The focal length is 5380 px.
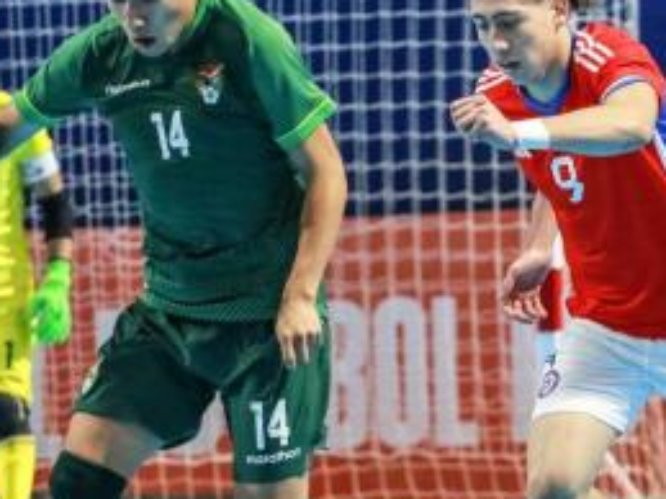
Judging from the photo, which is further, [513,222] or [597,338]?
[513,222]

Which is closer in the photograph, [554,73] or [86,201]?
[554,73]

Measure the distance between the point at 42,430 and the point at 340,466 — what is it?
1.43 metres

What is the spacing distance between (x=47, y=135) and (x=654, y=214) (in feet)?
39.4

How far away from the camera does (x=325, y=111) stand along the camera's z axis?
12.6 m

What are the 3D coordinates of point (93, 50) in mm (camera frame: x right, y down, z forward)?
(-570, -475, 12824)

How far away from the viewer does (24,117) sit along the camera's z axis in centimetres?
1290

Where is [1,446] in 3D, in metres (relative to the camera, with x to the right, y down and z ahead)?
(-1.39, 0.83, 22.54)

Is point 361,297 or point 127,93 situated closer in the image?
point 127,93

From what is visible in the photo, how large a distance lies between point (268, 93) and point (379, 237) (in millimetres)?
13409

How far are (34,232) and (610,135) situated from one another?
13.9 metres

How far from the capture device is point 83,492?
40.7ft

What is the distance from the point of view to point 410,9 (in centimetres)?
2781

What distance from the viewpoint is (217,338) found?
41.6 feet

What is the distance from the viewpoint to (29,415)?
23.7 meters

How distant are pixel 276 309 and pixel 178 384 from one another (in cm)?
30

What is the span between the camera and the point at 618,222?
42.1 ft

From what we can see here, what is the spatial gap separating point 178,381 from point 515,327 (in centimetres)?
1304

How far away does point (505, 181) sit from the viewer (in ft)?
92.0

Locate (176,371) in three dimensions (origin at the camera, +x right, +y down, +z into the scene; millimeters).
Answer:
(-370, 289, 12703)

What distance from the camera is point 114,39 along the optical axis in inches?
505
